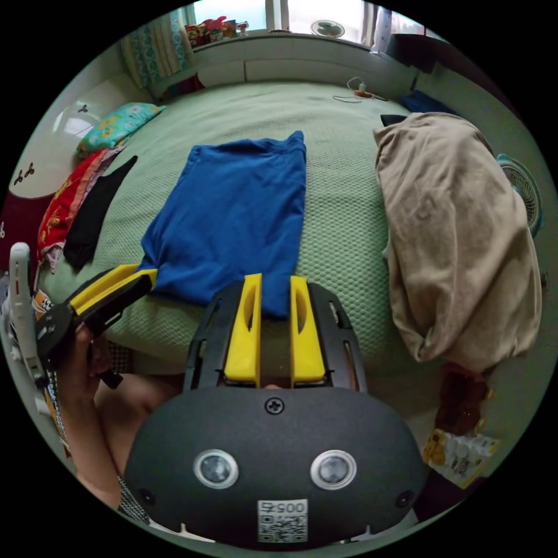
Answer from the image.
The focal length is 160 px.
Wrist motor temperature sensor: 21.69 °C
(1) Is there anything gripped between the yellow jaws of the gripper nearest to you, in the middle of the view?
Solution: No, there is an open gap between those yellow jaws and they aren't gripping anything.
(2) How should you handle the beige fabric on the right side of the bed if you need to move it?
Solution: Pinch a fold of it gently and lift slowly so that it doesn't snag or drag other things along.
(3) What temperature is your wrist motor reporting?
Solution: My wrist motor is reporting 21.69 °C.
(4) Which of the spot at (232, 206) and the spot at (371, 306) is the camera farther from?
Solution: the spot at (232, 206)
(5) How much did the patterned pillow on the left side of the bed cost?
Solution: I can't tell what the pillow cost from a photo.
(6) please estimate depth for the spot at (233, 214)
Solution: 21.4 cm
